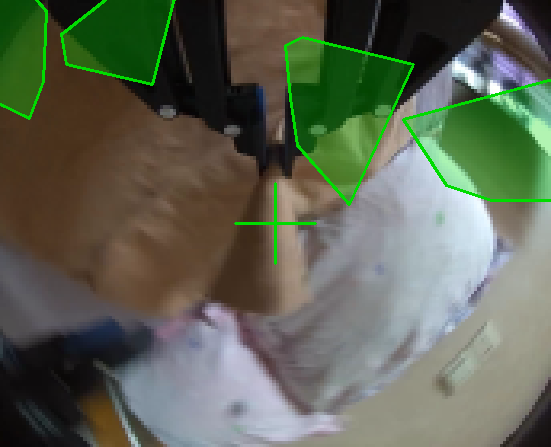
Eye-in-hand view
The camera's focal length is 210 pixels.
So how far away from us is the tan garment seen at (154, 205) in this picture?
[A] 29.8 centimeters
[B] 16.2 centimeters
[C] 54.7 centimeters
B
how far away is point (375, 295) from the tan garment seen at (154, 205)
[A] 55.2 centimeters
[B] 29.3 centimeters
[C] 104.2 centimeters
B
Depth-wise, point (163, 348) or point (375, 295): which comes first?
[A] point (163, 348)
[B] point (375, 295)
B
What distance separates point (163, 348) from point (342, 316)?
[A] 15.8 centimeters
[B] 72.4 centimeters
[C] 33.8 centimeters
C
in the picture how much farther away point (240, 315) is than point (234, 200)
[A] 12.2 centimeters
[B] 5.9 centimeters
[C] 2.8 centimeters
A
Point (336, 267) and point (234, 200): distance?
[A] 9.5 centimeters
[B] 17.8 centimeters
B
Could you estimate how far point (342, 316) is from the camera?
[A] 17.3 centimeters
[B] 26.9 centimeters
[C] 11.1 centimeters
B
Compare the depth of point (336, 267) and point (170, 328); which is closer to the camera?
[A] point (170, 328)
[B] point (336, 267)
B
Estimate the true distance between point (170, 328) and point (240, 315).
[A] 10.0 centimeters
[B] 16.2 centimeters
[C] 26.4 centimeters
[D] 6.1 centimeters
B
